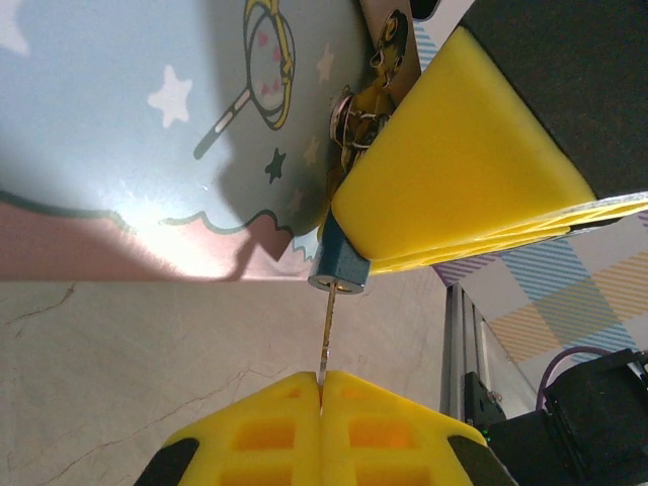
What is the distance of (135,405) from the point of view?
147 mm

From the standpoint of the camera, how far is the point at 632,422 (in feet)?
0.890

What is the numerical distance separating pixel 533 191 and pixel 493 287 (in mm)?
618

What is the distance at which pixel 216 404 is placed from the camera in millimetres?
174

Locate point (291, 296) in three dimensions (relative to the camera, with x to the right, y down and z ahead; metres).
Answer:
(-0.018, 0.034, 0.262)

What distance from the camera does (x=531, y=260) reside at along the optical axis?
23.40 inches

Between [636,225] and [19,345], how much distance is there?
2.211 feet

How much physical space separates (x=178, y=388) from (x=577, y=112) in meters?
0.164

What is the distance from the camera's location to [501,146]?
0.064 m

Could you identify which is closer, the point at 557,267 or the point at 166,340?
the point at 166,340

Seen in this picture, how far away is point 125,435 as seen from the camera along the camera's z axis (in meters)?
0.139

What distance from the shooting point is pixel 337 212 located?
0.262 ft

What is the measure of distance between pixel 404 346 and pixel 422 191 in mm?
309

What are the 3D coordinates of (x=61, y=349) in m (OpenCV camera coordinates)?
(-0.089, 0.037, 0.137)

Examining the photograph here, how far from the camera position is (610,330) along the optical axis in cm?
59.0

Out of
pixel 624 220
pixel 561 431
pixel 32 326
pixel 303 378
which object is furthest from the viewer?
pixel 624 220

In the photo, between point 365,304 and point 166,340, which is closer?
point 166,340
